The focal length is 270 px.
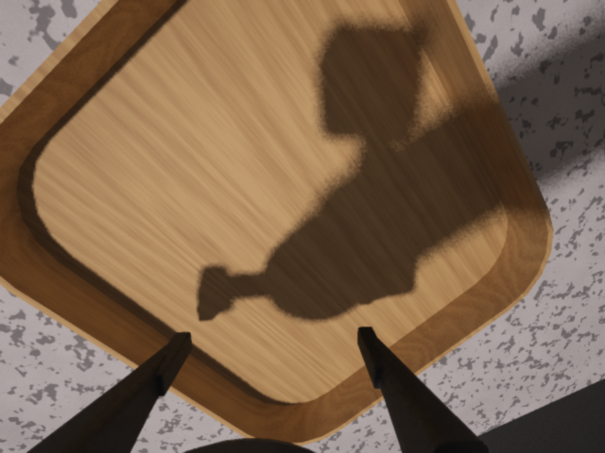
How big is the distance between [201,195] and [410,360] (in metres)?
0.140

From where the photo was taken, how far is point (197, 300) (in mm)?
135

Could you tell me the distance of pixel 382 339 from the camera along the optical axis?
0.160 m

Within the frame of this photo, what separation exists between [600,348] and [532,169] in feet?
0.539

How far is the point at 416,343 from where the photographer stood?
154 millimetres

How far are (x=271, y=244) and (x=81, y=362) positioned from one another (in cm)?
11.9

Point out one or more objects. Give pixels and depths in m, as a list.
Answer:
- tray (268, 197): 0.123 m

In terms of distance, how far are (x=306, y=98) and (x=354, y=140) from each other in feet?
0.090

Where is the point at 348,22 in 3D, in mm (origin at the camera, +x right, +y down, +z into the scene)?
(18, -80, 105)

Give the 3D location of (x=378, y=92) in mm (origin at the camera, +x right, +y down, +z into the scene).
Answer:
(33, -58, 115)

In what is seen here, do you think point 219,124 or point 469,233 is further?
point 469,233

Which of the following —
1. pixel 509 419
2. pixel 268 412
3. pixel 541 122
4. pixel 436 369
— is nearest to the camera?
pixel 541 122

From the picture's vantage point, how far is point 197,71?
0.338ft

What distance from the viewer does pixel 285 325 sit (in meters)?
0.147

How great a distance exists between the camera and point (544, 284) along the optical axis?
168 millimetres

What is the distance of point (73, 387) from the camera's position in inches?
5.70

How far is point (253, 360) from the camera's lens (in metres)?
0.152

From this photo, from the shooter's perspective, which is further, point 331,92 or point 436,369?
point 436,369
